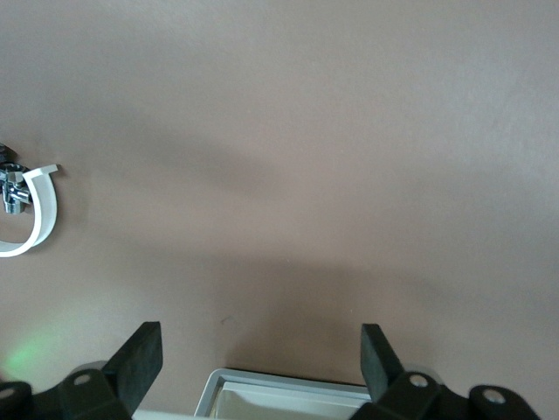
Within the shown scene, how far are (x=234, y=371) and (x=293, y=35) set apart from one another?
40.9 cm

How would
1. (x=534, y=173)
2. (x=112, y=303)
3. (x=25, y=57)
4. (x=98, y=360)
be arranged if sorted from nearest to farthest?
(x=534, y=173), (x=25, y=57), (x=112, y=303), (x=98, y=360)

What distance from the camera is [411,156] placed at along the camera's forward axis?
327 mm

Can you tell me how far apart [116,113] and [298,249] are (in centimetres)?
24.3

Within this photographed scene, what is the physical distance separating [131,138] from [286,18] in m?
0.200

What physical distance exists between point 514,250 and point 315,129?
0.784 ft

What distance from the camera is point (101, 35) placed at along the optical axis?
12.92 inches

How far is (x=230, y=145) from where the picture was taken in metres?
0.349

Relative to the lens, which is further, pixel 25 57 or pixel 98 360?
pixel 98 360

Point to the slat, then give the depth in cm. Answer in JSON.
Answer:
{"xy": [288, 385], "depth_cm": 43.8}

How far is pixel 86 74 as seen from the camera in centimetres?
34.5

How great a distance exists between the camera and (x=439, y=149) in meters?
0.321

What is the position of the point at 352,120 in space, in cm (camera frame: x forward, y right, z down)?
(32.3, 6.7, -8.9)

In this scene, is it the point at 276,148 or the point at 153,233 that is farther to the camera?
the point at 153,233

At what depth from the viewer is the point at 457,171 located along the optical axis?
12.84 inches

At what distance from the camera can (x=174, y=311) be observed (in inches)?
17.27

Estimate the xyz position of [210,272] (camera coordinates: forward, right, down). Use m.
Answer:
(0.408, -0.086, 0.071)

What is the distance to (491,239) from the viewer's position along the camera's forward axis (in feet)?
1.132
